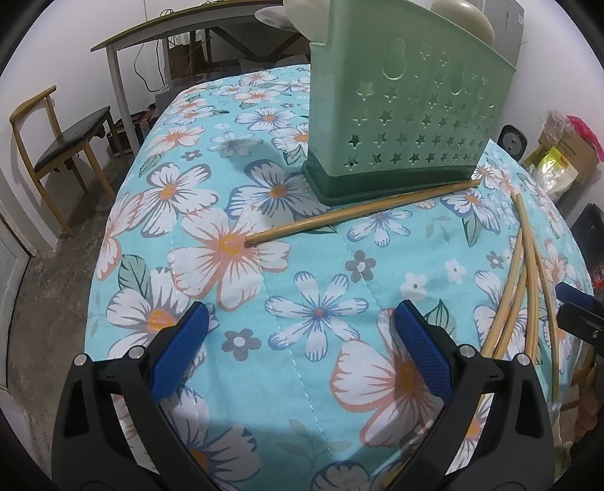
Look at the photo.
Next, the distance between pixel (158, 257) and the green holder at pixel (408, 125). Reply in plain English. If something is missing from the image, reply "unknown".
Answer: Straight-line distance, pixel (158, 257) to the green holder at pixel (408, 125): 0.176 meters.
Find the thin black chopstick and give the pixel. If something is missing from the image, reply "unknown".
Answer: unknown
The lone chopstick at pixel (362, 213) to pixel (424, 269), how far? Answer in a sentence. If something is missing from the image, reply "unknown".
Answer: Going straight from the lone chopstick at pixel (362, 213) to pixel (424, 269) covers 0.054 meters.
Depth estimate for pixel (127, 189), please. Tell me briefly.
Answer: Looking through the camera, pixel (127, 189) is about 0.154 meters away.
